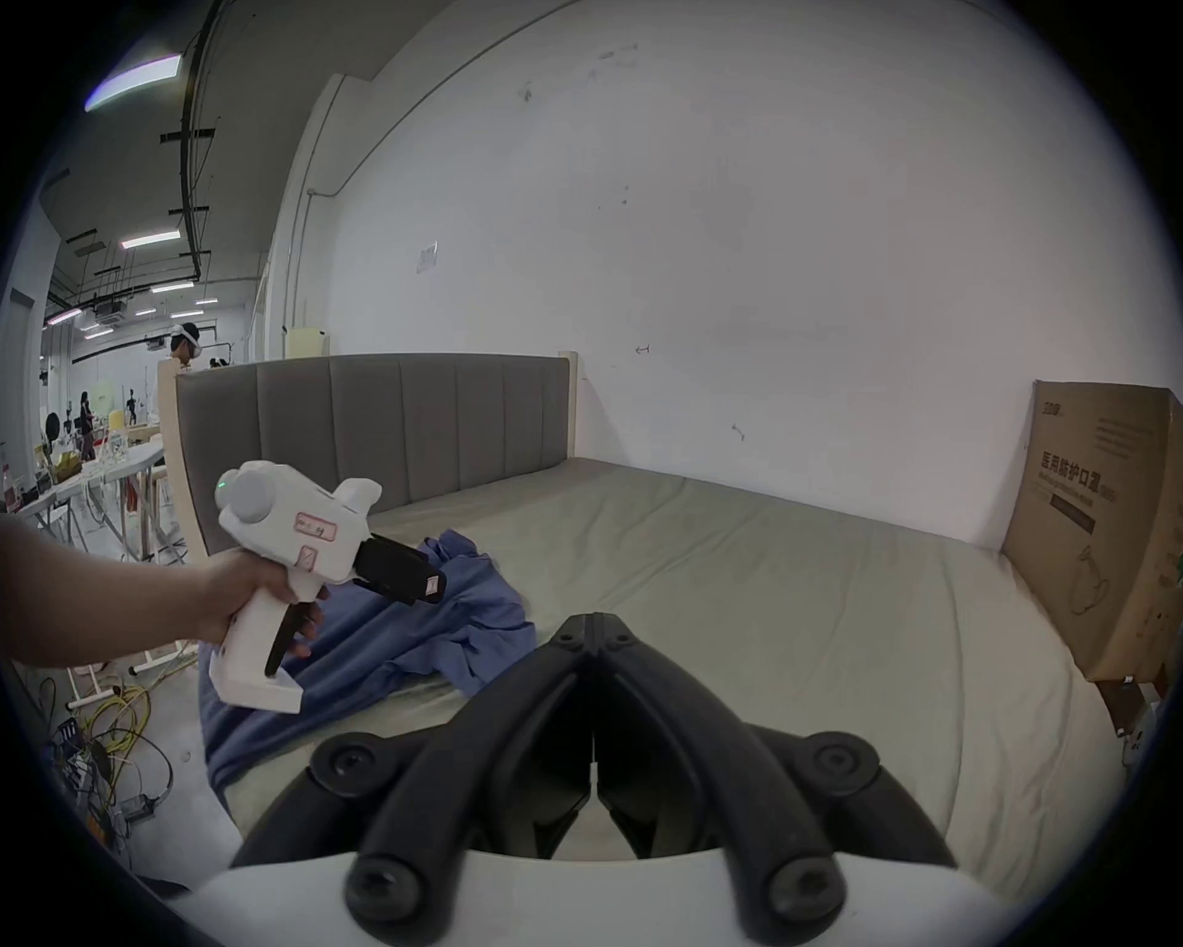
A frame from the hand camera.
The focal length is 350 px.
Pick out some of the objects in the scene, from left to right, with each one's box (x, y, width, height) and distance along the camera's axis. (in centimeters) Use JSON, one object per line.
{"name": "gray upholstered headboard", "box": [176, 354, 394, 199], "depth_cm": 75.1}
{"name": "blue cloth", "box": [198, 530, 338, 267], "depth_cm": 29.3}

